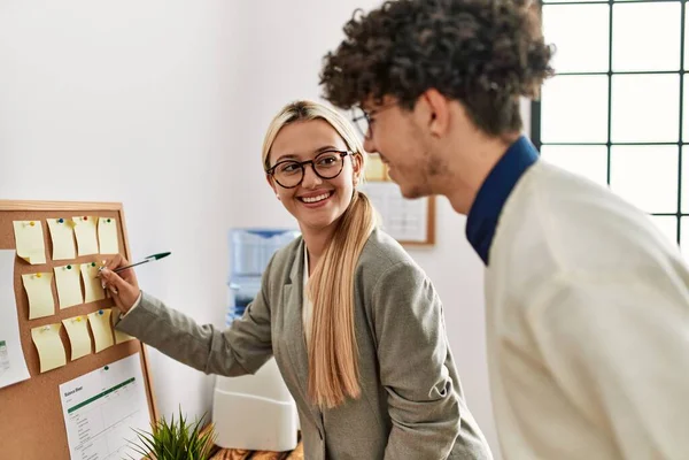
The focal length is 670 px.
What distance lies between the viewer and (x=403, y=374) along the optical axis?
1.41 m

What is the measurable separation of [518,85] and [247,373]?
3.92 feet

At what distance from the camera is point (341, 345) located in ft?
4.78

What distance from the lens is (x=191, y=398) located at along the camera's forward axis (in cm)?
220

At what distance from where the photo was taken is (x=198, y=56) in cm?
227

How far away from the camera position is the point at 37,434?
1345 mm

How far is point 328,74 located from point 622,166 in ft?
8.20

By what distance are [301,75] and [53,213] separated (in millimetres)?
1716

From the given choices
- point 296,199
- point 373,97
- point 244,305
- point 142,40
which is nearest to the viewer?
point 373,97

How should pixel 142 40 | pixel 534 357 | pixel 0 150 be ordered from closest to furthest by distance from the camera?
pixel 534 357, pixel 0 150, pixel 142 40

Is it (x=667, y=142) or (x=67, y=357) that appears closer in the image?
(x=67, y=357)

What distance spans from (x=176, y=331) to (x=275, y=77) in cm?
155

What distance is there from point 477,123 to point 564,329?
0.33 m

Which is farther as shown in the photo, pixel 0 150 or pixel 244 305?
pixel 244 305

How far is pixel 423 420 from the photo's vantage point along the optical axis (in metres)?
1.43

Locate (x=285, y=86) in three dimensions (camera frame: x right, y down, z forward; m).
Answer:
(-0.26, -0.63, 2.95)

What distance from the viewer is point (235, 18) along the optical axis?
2.71 meters

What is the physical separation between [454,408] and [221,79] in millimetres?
1583

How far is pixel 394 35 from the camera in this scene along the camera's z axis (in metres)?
0.98

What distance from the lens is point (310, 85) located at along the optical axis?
2.96 metres

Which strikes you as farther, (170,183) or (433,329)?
(170,183)

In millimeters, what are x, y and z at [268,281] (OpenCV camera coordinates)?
(-204, 137, 1779)

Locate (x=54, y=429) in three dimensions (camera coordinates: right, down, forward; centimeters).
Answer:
(-61, 42, 139)
